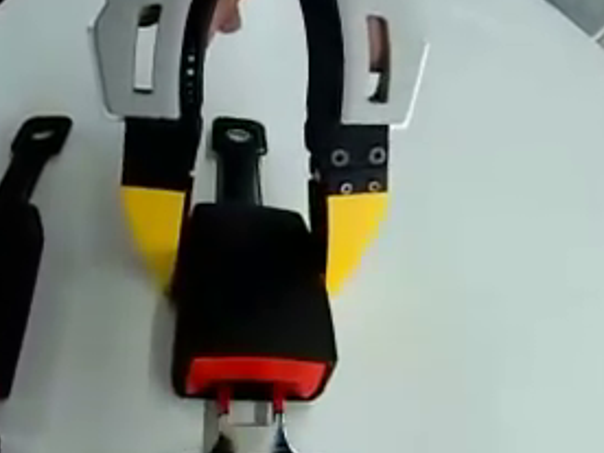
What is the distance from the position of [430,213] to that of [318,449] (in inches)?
6.02

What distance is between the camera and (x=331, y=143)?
0.147m

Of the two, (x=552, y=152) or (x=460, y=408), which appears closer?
(x=460, y=408)

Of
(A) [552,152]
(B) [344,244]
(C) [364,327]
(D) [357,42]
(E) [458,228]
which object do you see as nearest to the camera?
(D) [357,42]

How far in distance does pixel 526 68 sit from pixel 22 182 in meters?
0.540

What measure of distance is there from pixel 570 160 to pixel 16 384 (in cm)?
43.5

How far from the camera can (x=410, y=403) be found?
17.2cm

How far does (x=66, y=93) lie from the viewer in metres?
0.252

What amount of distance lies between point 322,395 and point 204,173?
0.378 feet

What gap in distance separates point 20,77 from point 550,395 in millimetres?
363

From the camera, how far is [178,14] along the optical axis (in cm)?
12.1

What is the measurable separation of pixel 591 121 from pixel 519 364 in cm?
41.5

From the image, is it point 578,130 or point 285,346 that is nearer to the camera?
point 285,346

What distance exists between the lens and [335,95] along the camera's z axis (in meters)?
0.142

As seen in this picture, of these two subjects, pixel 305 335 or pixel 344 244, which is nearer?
pixel 305 335

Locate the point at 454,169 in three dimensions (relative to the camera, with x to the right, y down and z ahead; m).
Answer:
(0.099, -0.041, 0.294)

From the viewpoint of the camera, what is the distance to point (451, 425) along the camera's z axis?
6.74 inches

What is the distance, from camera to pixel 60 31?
1.024 feet

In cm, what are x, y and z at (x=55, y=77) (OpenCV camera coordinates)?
(-15.2, -10.6, 26.3)

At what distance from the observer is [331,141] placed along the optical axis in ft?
0.483

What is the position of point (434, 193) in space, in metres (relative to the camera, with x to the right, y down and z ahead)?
(0.078, -0.022, 0.270)

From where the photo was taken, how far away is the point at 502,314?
0.740ft

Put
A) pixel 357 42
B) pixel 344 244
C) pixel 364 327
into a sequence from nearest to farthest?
pixel 357 42 < pixel 344 244 < pixel 364 327
